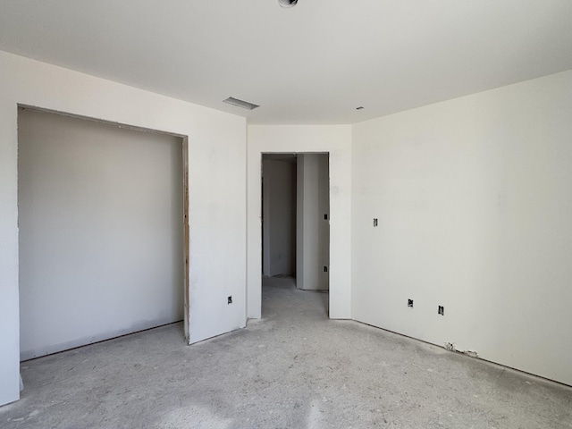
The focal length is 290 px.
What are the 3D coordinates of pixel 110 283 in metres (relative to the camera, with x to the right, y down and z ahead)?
(-1.99, 0.79, 3.32)

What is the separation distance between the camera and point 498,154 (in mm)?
2699

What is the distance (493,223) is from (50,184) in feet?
14.2

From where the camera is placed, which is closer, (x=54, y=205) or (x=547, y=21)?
(x=547, y=21)

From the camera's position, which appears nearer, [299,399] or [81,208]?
[299,399]

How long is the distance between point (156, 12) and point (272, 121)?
2182 millimetres

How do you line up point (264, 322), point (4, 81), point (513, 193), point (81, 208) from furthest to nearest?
point (264, 322)
point (81, 208)
point (513, 193)
point (4, 81)

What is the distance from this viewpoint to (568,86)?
2.34m

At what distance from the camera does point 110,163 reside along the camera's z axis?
10.9 ft

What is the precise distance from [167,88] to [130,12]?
1094 mm

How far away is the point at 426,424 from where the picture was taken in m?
1.93

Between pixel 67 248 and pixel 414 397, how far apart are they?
3503 millimetres

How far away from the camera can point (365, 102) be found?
9.91ft

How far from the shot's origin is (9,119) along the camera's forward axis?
6.94 feet

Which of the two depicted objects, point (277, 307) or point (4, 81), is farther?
point (277, 307)

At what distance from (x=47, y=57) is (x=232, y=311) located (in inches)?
115

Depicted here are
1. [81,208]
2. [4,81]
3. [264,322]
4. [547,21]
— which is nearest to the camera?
[547,21]

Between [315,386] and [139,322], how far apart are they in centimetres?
231

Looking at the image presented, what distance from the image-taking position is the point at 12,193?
2.15 m

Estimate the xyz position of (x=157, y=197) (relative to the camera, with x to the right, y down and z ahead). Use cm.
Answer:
(-162, -22, 370)

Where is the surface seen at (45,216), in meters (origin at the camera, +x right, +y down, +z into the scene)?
(-2.39, 0.02, 2.90)

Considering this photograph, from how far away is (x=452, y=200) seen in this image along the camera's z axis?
2990 millimetres

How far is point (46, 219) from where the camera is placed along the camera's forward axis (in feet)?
9.54
